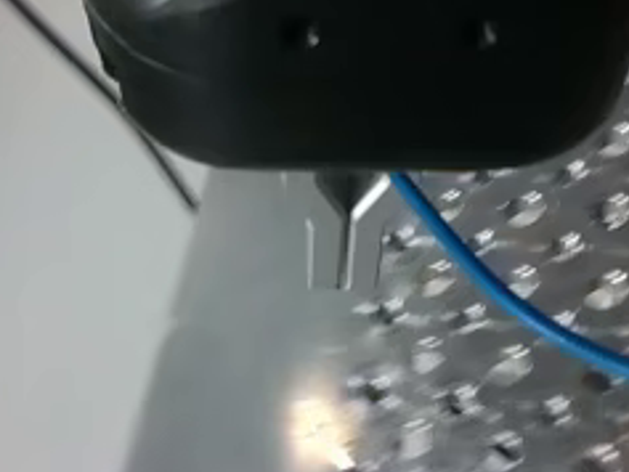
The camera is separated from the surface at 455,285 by 8 inches.
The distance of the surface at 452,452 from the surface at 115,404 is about 4 inches.
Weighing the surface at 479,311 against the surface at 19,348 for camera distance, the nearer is the surface at 479,311.
